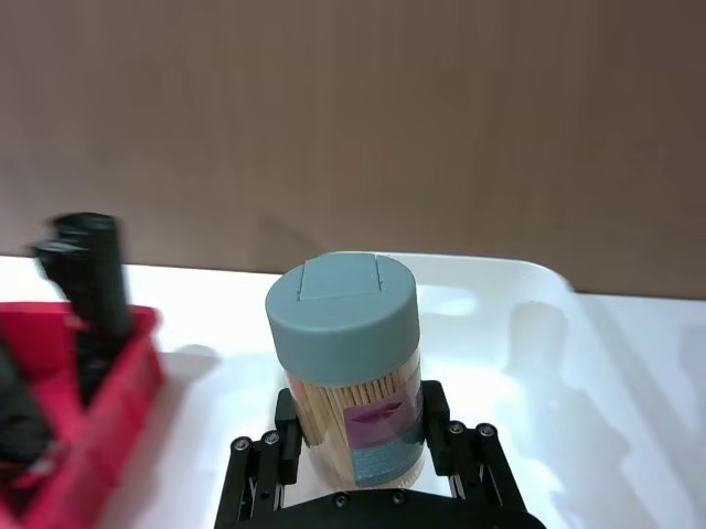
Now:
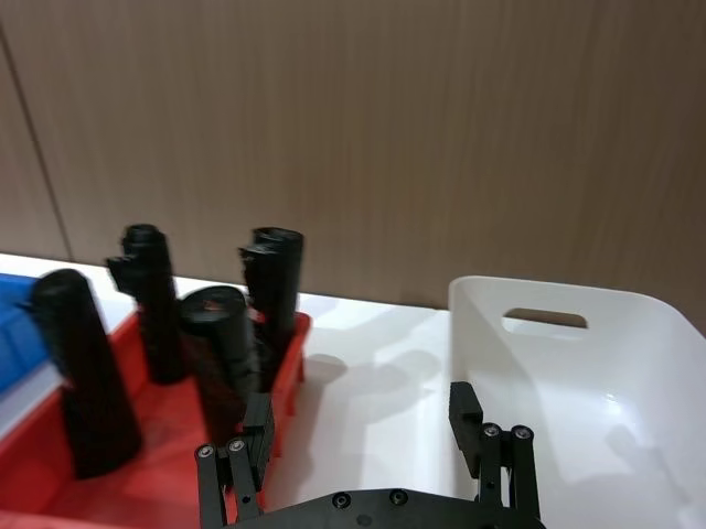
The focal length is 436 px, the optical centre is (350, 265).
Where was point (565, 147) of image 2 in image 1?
[447, 90]
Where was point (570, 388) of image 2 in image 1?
[458, 363]
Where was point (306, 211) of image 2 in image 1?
[166, 179]
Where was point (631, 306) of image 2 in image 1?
[513, 275]
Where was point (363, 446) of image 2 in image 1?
[221, 458]
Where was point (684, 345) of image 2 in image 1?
[562, 319]
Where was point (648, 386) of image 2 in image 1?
[532, 359]
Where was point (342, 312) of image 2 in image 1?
[224, 291]
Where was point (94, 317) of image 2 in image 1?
out of view
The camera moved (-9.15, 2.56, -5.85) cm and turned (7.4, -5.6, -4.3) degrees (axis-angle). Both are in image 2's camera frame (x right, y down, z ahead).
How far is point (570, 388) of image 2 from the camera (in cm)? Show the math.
Same point in image 1: (458, 363)
Lens distortion: small
Corrected for the turn = (458, 363) rotated by (-7.4, 5.6, 4.3) degrees = (499, 438)
Shift in x = 499 - 570 = -71 px
Pixels from centre = 499 - 350 = 149 px
Depth = (focal length * move right - pixels from centre * move ahead) / shift = (436 * (-9.15) - 149 * (-5.85)) / (-71) = (-3989.4 - (-871.65)) / (-71) = -3117.75 / (-71) = 43.9 cm
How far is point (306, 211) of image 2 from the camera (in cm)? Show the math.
Same point in image 1: (166, 179)
Lens distortion: small
Corrected for the turn = (166, 179) rotated by (-7.4, 5.6, 4.3) degrees = (222, 227)
Shift in x = 222 - 306 = -84 px
Pixels from centre = 222 - 350 = -128 px
Depth = (focal length * move right - pixels from centre * move ahead) / shift = (436 * (-9.15) - (-128) * (-5.85)) / (-84) = (-3989.4 - 748.8) / (-84) = -4738.2 / (-84) = 56.4 cm
